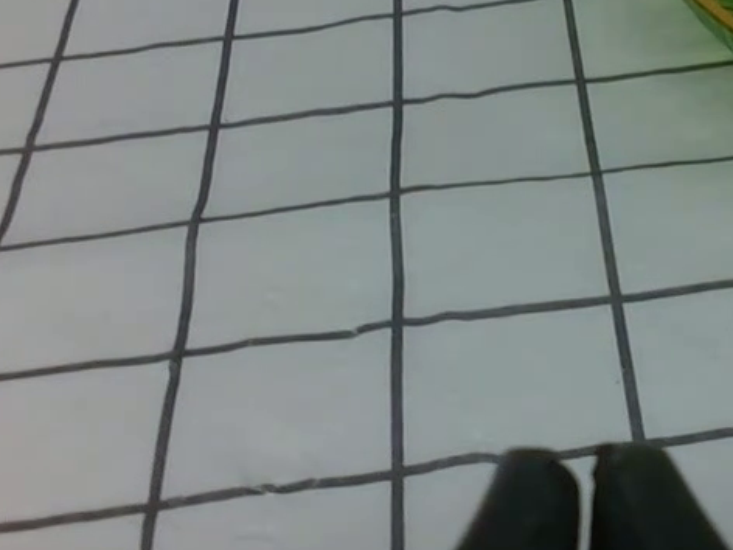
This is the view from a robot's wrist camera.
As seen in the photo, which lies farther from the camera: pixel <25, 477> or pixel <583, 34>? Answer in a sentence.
Pixel <583, 34> is the more distant one.
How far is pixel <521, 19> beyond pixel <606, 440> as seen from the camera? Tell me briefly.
Roughly 0.103 metres farther from the camera.
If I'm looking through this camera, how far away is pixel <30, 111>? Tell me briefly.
Close to 0.379 metres.
